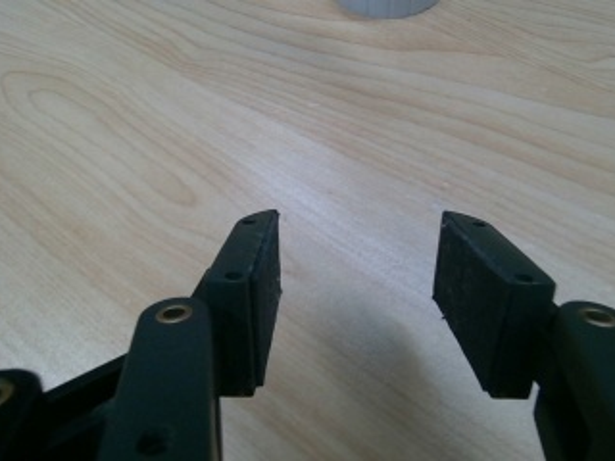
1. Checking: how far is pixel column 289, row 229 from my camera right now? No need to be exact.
roughly 6 inches
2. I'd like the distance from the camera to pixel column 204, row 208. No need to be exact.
roughly 6 inches
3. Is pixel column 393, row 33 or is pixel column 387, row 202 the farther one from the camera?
pixel column 393, row 33
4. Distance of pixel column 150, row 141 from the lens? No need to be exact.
roughly 7 inches
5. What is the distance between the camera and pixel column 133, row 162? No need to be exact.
roughly 7 inches
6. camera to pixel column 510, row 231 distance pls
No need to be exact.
roughly 5 inches
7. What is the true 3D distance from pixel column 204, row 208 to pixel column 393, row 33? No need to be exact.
roughly 5 inches
